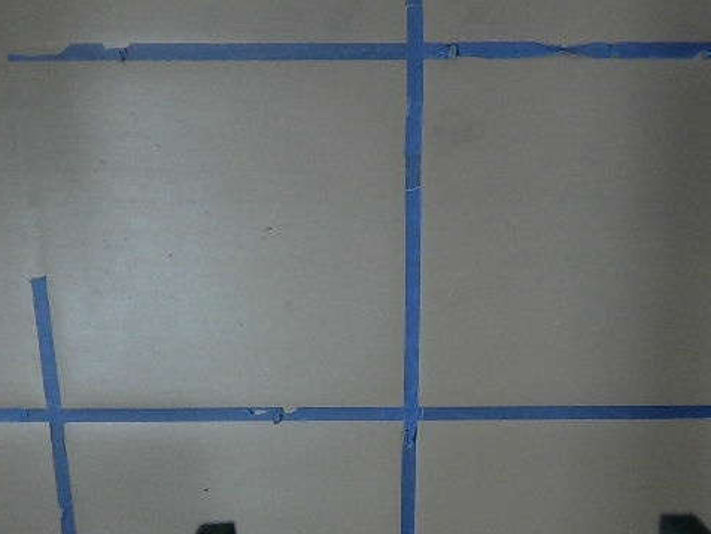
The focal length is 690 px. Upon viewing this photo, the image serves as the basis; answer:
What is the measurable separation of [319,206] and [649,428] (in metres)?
0.277

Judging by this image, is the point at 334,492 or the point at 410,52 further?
the point at 334,492

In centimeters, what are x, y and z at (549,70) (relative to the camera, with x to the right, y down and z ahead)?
(11.9, -12.0, 42.2)

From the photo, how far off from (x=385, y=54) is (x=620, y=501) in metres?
0.352

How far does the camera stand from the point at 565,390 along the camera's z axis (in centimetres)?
47.0

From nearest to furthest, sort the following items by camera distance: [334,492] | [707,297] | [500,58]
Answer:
[500,58] → [707,297] → [334,492]

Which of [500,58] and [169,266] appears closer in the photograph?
[500,58]

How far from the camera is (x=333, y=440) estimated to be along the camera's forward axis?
483mm

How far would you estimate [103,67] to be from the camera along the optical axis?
43.2 cm

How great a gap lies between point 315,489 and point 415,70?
11.58 inches

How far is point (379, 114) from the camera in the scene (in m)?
0.432

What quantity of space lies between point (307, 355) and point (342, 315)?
0.037m

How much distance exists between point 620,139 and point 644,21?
7.0 cm

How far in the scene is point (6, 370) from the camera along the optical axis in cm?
47.6

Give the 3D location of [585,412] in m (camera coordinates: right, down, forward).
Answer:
(0.160, 0.101, 0.473)

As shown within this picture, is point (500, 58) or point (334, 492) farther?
point (334, 492)

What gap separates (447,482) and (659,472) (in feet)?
0.499

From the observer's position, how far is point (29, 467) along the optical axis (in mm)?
493

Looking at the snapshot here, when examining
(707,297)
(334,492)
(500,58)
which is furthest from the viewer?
(334,492)

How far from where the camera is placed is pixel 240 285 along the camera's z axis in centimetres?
46.0

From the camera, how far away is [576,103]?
427 millimetres

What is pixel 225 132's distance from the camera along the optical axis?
43.8 centimetres

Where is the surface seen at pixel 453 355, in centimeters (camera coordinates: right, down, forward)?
(6.7, 6.0, 46.6)
